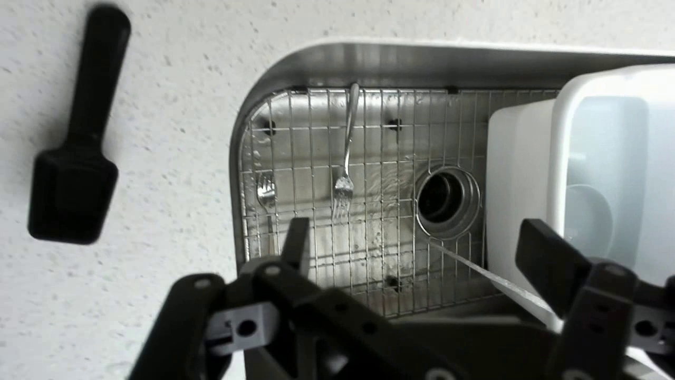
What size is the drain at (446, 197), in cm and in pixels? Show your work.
Real size ≈ 12.2 cm
Endpoints: (445, 166), (449, 238)
Size in pixels = √((449 - 445)² + (238 - 166)²) = 72 px
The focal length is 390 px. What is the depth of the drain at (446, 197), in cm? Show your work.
Distance from the camera = focal length · real size / size in pixels = 390 · 12.2 / 72 = 66.1 cm
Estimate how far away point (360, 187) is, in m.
0.574
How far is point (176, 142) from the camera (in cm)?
27.6
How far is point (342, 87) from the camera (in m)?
0.531
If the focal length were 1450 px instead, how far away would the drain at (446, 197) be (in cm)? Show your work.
Distance from the camera = focal length · real size / size in pixels = 1450 · 12.2 / 72 = 245.7 cm
